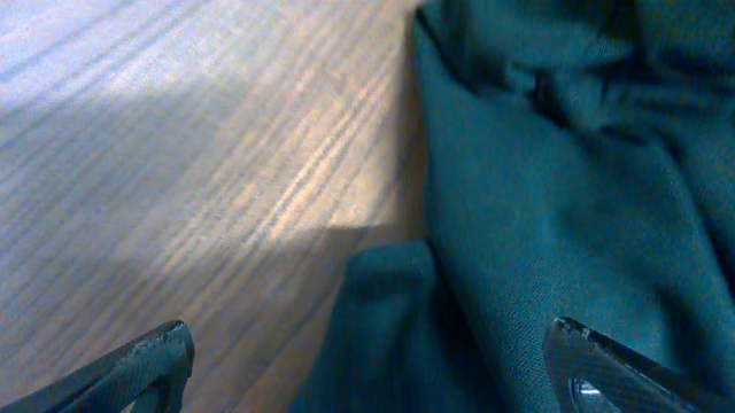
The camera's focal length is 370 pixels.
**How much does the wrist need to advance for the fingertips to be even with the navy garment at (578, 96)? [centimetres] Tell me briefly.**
The approach depth from the fingertips to the navy garment at (578, 96) is about 9.7 centimetres.

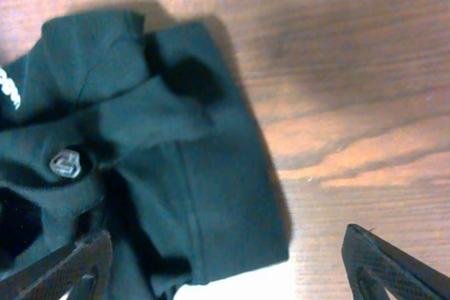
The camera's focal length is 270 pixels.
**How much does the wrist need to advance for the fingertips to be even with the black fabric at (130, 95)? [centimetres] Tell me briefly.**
The approach depth from the fingertips to the black fabric at (130, 95) is about 9.7 centimetres.

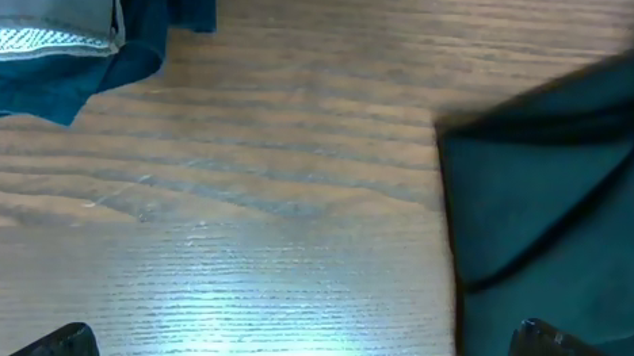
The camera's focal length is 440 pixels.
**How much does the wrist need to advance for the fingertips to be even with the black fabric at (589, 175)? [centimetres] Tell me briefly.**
The approach depth from the fingertips to the black fabric at (589, 175) is about 16.9 centimetres.

